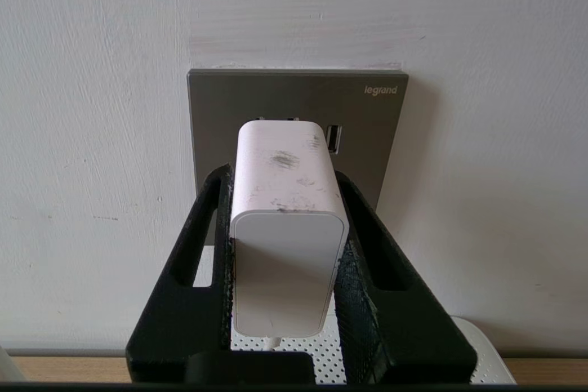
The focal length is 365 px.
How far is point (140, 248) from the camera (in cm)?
19.6
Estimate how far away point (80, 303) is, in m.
0.222
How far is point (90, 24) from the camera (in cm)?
13.3
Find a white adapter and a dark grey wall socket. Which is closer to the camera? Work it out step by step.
White adapter: at (286, 223), depth ~ 8.7 cm
Dark grey wall socket: at (235, 104), depth ~ 14.4 cm
Compare the depths: 8.7 < 14.4
Closer to the camera: white adapter
